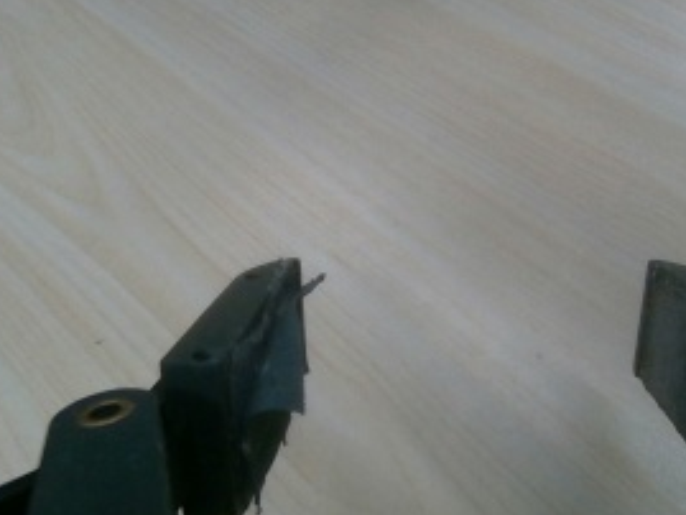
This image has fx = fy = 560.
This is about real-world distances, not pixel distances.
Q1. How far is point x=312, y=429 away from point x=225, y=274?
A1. 5.0 cm

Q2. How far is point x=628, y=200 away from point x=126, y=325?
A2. 13.8 cm

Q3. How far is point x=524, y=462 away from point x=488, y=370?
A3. 2.2 cm

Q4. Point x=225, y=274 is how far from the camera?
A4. 15.6 cm

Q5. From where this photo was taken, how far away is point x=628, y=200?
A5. 14.2 cm

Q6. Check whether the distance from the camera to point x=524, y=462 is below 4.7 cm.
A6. no

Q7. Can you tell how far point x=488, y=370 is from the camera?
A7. 12.8 cm

